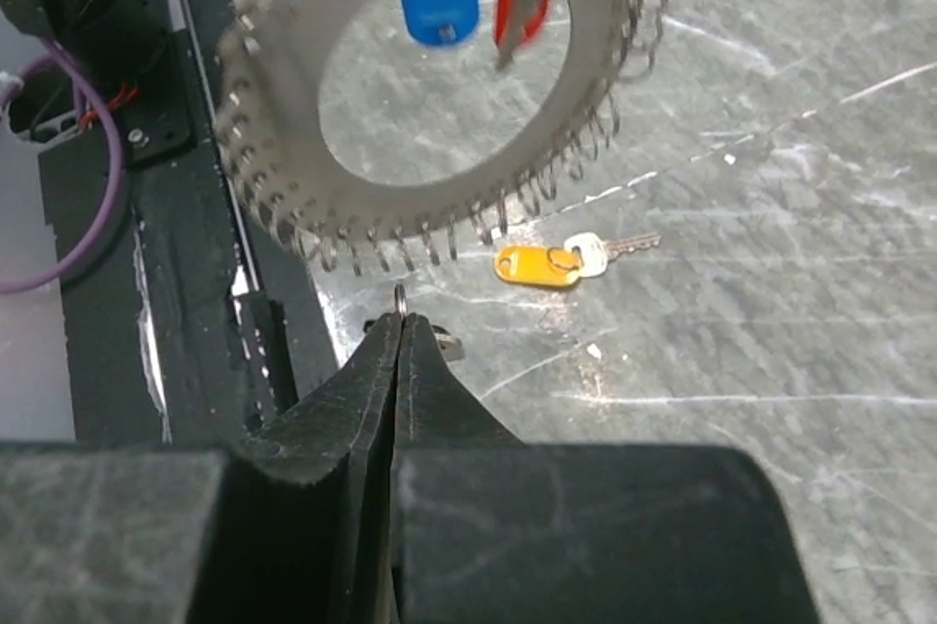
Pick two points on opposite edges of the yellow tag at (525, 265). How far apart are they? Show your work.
True span ≈ 4.7 cm
Endpoints: (495, 264), (578, 269)
Span in pixels = √((578 − 495)² + (269 − 264)²) = 83 px
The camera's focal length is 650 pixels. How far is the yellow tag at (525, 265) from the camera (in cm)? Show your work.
Distance = focal length × true span ÷ span in pixels = 650 × 4.7 ÷ 83 = 36.8 cm
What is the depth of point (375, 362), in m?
0.111
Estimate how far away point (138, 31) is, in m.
0.451
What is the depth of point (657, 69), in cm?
41.0
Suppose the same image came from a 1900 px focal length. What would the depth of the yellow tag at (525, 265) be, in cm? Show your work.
Distance = focal length × true span ÷ span in pixels = 1900 × 4.7 ÷ 83 = 107.6 cm
